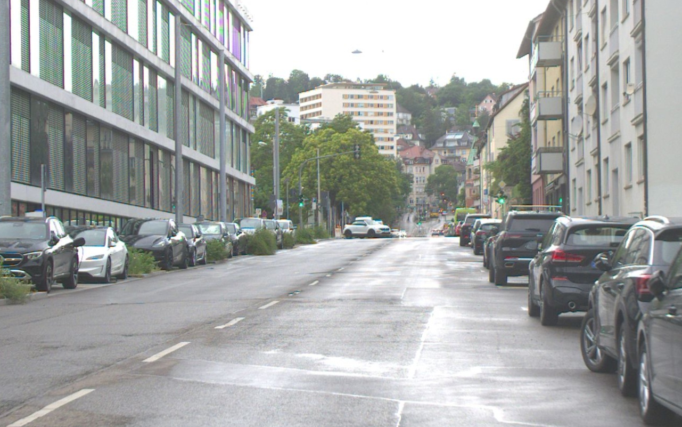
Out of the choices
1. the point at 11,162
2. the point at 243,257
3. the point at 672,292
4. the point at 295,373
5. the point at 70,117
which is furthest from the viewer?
the point at 243,257

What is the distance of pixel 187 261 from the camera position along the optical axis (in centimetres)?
5602

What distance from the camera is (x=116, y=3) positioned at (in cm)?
7299

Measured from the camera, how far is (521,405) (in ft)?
50.7

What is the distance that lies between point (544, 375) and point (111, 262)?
28426mm

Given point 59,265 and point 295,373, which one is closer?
point 295,373

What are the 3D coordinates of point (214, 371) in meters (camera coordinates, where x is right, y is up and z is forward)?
(-1.27, -1.57, 18.29)

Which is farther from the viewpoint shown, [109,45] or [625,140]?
[109,45]

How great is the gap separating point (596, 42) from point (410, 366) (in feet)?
206

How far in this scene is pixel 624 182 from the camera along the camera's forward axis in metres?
68.9

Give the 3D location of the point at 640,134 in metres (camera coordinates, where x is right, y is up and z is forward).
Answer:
(9.95, 2.62, 60.91)

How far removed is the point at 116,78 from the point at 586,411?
196 feet

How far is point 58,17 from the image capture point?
62276mm

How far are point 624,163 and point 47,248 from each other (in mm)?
34366

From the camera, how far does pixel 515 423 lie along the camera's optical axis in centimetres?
1398

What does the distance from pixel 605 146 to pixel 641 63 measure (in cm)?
1429

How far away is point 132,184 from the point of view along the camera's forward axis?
76.3 meters

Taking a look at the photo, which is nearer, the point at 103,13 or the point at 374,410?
the point at 374,410

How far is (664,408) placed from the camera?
13366 millimetres

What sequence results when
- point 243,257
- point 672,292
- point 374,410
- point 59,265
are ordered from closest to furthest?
point 672,292 → point 374,410 → point 59,265 → point 243,257

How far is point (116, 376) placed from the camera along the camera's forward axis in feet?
58.6

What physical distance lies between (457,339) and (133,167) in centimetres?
5453

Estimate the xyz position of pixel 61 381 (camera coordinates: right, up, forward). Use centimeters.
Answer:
(-268, -160, 1738)
